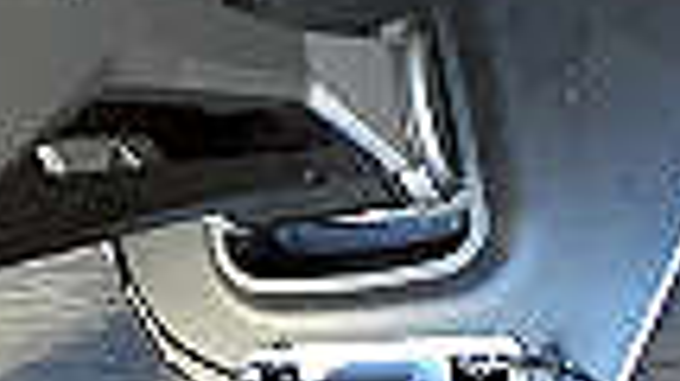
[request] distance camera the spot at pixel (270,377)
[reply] 46.0 cm
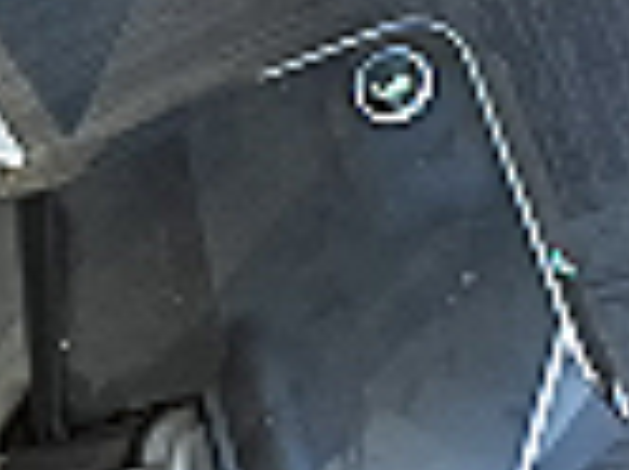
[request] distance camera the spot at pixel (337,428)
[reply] 46.3 cm
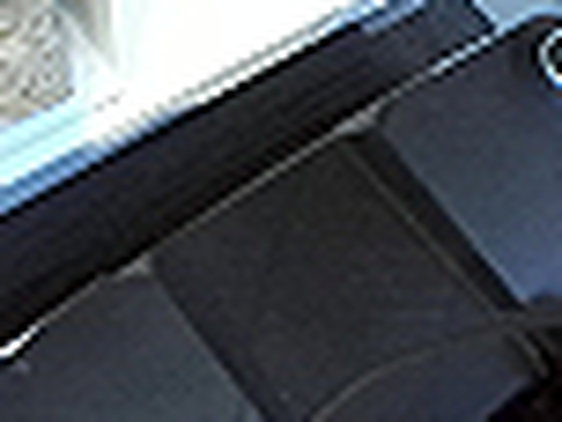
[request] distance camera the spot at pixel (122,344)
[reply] 43.3 cm
